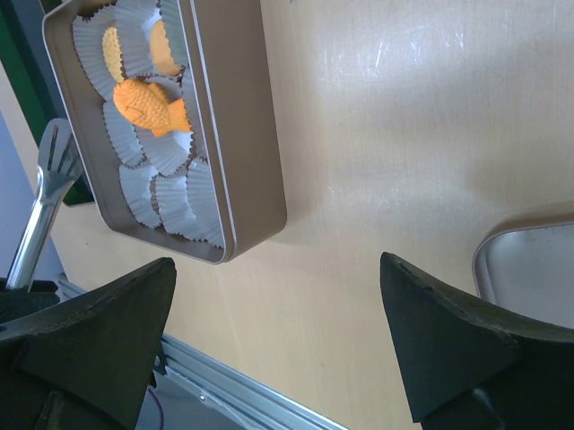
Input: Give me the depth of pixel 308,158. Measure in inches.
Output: 9.1 in.
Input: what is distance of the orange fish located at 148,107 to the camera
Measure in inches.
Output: 10.5 in.
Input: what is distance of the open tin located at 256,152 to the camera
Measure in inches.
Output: 8.9 in.
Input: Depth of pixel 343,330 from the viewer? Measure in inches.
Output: 10.5 in.
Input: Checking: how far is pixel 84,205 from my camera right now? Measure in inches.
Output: 20.0 in.
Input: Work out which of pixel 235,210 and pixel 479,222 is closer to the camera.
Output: Pixel 479,222.
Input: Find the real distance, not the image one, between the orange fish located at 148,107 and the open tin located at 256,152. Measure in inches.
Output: 4.1 in.
